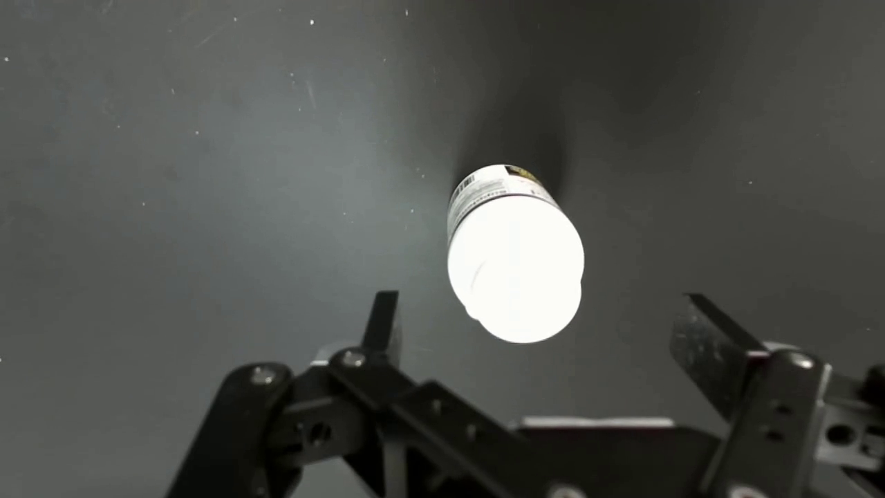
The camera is 267 mm above the work surface.
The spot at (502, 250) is 95 mm above the work surface.
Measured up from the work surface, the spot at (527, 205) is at 82 mm.
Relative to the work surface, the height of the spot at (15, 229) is 0 mm.
